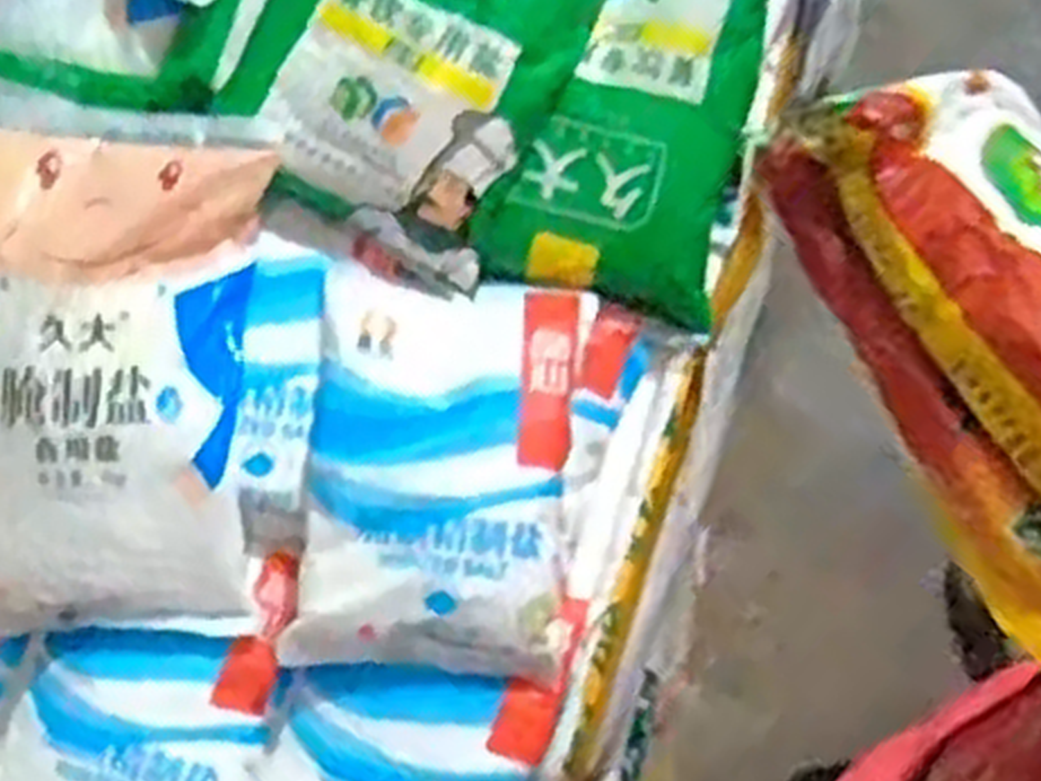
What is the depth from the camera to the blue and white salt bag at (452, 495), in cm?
59.8
